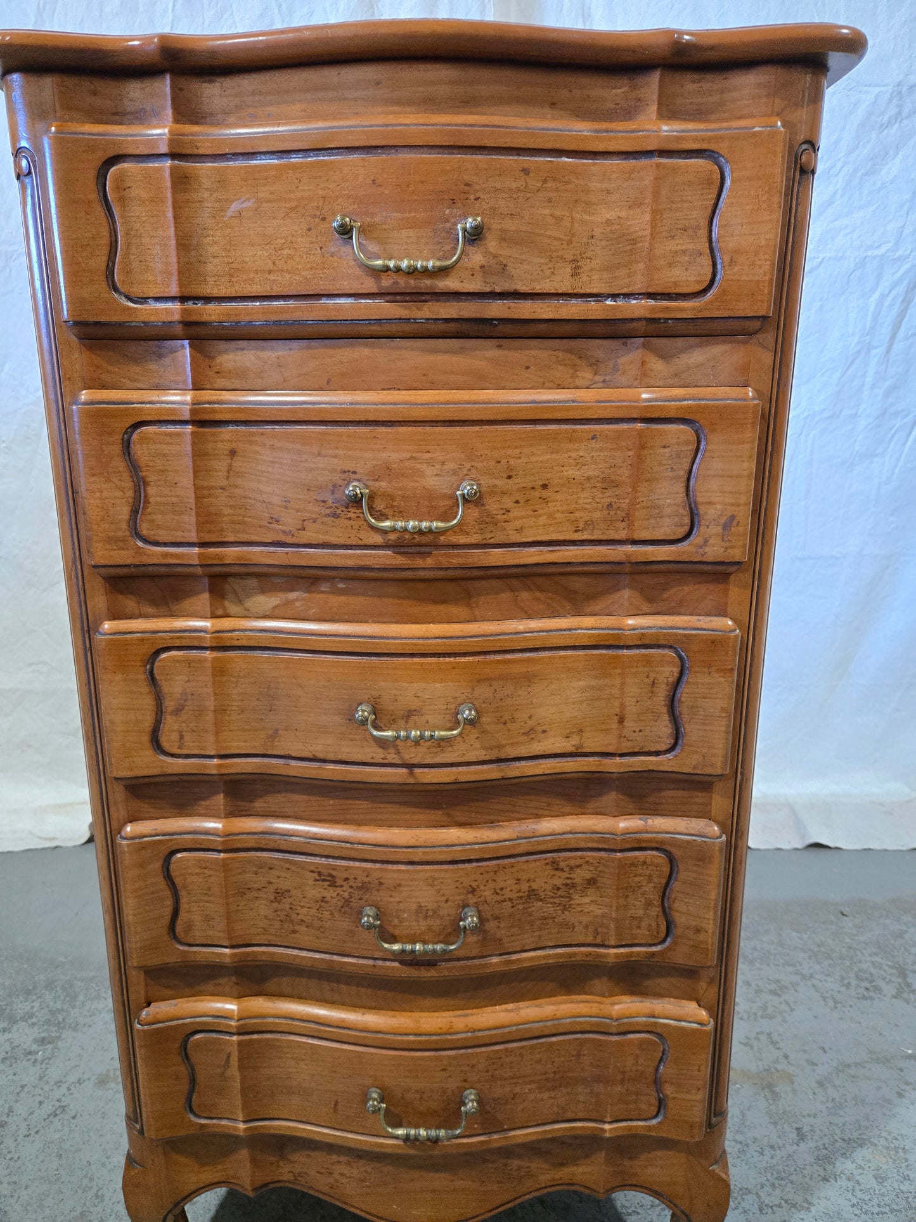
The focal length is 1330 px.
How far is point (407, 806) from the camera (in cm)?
110.8
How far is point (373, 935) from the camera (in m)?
1.126
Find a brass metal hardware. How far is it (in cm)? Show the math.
Location: (409, 264)
Endpoints: (335, 233), (475, 240)
Size in pixels = sqrt((475 - 335)**2 + (240 - 233)**2) = 140 px
True size ~ 10.2 cm
Distance = focal length * true size / size in pixels = 1330 * 10.2 / 140 = 96.9 cm
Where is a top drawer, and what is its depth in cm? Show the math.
Location: (420, 225)
Endpoints: (60, 225), (774, 225)
Size in pixels = 774 - 60 = 714 px
True size ~ 52.5 cm
Distance = focal length * true size / size in pixels = 1330 * 52.5 / 714 = 97.8 cm
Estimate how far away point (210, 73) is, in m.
0.964
